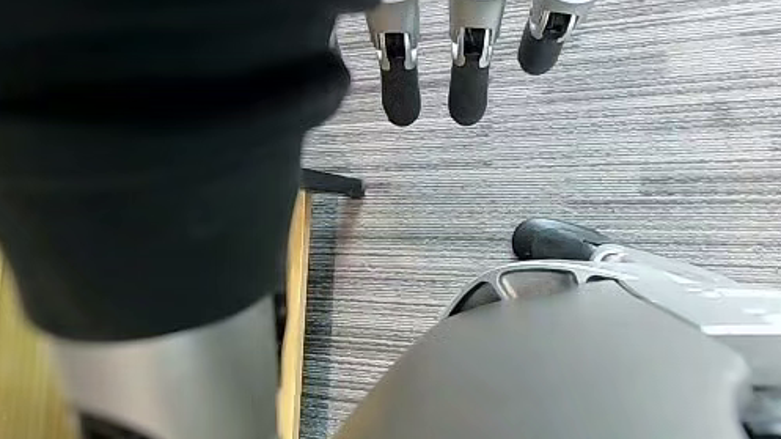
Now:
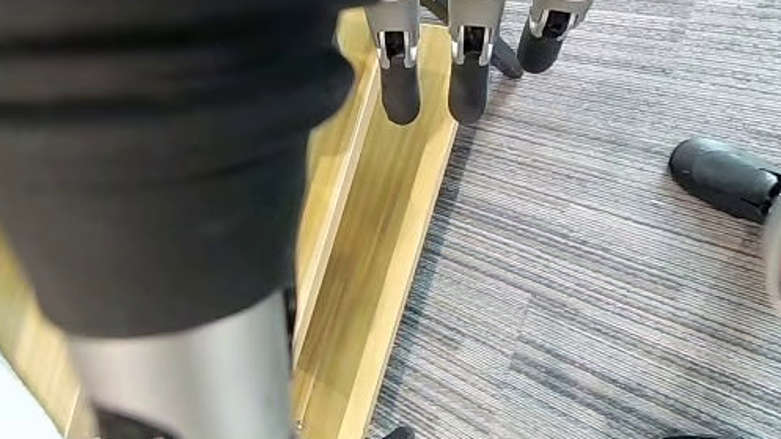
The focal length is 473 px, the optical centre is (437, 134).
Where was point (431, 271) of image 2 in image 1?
[317, 418]
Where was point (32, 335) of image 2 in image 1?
out of view
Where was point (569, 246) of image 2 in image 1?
hidden
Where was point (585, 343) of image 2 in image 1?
out of view
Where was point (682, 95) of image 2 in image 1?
[507, 180]
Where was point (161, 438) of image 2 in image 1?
on the gripper
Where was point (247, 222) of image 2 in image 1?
on the gripper
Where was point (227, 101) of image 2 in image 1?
on the gripper
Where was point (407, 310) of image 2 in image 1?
out of view
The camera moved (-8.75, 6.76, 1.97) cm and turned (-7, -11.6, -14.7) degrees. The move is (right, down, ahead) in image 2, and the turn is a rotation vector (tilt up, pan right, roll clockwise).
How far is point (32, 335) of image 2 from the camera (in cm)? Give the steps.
Match in image 1: out of view, so can't triangulate
Estimated depth: about 30.5 cm
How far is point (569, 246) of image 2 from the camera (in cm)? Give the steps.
Match in image 1: hidden, so can't triangulate
Estimated depth: about 57.5 cm
